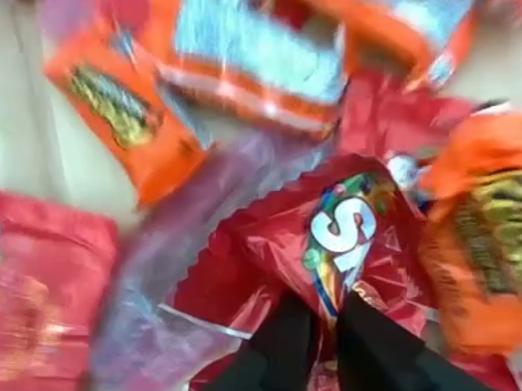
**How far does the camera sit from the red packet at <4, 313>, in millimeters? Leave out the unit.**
135

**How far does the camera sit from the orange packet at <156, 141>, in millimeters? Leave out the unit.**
134

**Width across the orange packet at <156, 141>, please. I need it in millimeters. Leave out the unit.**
25

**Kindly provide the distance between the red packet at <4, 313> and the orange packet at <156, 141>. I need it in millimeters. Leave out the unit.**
73

